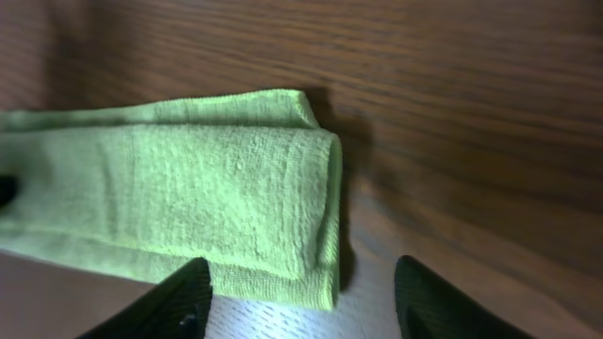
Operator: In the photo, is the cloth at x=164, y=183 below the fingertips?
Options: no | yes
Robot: no
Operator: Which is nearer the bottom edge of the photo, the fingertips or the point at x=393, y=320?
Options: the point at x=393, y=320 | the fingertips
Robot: the point at x=393, y=320
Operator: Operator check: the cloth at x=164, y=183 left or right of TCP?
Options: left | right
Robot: left
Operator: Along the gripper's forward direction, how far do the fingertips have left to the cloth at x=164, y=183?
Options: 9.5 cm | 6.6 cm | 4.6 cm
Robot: 9.5 cm
